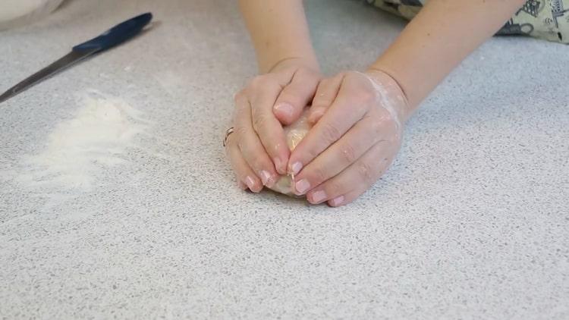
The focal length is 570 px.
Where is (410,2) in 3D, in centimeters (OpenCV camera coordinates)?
(17, -21, 76)

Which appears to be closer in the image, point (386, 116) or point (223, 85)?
point (386, 116)

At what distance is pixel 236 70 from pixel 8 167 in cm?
29

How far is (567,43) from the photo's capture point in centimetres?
74

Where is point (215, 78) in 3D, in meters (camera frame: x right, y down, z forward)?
(-0.09, -0.10, 0.70)

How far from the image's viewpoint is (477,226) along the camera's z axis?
1.56 ft

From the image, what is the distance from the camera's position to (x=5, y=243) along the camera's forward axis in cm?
48

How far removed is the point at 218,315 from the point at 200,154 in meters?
0.20

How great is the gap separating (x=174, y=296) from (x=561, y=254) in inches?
12.0

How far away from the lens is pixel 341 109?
49cm

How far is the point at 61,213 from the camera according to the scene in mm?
503

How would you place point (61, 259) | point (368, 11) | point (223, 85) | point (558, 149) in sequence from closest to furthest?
point (61, 259) → point (558, 149) → point (223, 85) → point (368, 11)

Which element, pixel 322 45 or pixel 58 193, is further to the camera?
pixel 322 45

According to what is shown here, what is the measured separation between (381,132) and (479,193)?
105 millimetres

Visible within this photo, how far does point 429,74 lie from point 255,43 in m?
0.20

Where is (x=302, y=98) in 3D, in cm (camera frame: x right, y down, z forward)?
(2, -6, 51)

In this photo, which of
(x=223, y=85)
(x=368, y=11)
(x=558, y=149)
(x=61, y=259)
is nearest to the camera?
(x=61, y=259)

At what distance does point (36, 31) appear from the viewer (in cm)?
80

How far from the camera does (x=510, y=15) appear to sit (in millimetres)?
580

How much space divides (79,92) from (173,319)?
366 millimetres

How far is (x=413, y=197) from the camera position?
507mm

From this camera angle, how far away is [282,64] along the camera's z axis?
0.58 m

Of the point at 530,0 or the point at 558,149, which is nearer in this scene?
the point at 558,149
